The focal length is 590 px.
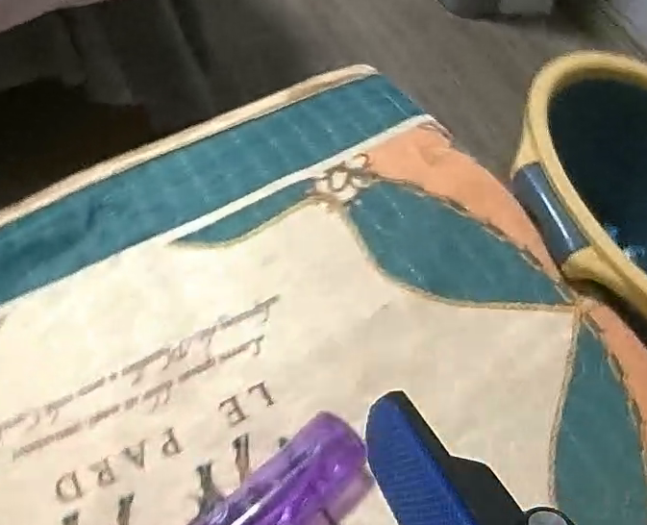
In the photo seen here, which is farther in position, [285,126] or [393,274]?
[285,126]

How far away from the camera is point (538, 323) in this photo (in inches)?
12.61

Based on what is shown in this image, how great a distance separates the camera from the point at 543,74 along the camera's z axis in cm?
40.5

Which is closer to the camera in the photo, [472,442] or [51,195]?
[472,442]

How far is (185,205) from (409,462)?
0.261m

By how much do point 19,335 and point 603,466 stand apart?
31.7 centimetres

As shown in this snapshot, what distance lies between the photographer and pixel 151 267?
0.310 metres

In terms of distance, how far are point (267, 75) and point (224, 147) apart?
447mm

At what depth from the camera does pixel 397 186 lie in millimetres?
363

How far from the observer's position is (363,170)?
0.367 meters

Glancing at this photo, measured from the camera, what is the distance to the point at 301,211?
34.4 cm

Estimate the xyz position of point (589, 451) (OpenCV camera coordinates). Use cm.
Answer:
(14.7, 9.6, 28.1)

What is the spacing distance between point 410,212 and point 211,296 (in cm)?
12.9

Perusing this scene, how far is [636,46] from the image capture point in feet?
2.848

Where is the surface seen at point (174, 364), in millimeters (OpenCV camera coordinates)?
(-72, 51, 281)

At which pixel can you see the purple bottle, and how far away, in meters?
(278, 511), 0.223 meters

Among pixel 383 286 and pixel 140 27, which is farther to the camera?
pixel 140 27

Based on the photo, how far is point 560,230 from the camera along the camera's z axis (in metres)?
0.332
